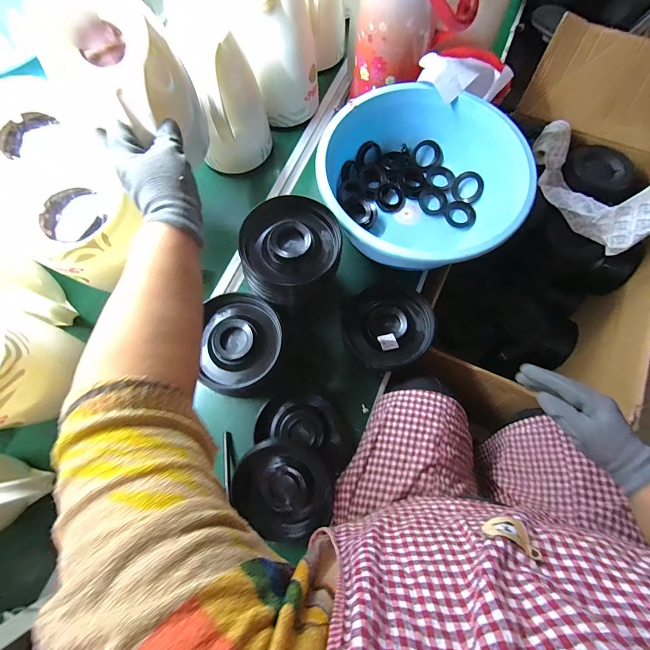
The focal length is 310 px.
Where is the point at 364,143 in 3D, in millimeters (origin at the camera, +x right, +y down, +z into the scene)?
(84, -386, 658)

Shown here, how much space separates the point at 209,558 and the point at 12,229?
0.556 metres

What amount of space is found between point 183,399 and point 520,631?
28.0cm

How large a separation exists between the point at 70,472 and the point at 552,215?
0.957 m

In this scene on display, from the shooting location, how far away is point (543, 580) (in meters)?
0.228

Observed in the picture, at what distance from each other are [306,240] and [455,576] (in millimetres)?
418

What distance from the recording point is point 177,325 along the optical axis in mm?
278

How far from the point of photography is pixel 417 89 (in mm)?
572

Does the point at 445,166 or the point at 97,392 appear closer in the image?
the point at 97,392

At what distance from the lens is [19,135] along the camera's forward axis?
1.541 ft

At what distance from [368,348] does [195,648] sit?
1.505 ft

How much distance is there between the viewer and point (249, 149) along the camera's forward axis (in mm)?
663

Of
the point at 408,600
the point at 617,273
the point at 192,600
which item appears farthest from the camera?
the point at 617,273

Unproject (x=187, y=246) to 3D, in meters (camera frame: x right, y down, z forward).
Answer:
(-0.136, -0.078, 0.307)

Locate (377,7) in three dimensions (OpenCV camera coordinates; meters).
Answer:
(0.096, -0.575, 0.561)

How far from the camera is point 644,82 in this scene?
73.8 cm

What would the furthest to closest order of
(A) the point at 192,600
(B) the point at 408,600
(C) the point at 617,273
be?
(C) the point at 617,273 → (B) the point at 408,600 → (A) the point at 192,600

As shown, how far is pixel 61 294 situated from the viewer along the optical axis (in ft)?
1.959

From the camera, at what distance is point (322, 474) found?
19.48 inches

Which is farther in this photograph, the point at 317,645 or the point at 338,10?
the point at 338,10

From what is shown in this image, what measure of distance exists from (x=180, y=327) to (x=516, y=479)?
57.2 centimetres

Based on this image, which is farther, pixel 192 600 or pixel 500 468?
pixel 500 468

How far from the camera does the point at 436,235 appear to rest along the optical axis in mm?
661
